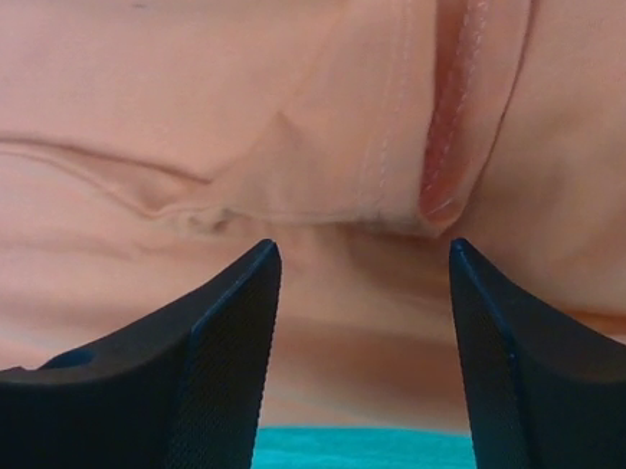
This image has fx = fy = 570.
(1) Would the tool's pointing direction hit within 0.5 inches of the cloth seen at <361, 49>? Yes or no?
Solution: no
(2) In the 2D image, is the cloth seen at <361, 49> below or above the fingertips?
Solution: In the 2D image, the cloth seen at <361, 49> is above the fingertips.
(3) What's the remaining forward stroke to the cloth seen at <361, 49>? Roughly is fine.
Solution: 5 centimetres more.
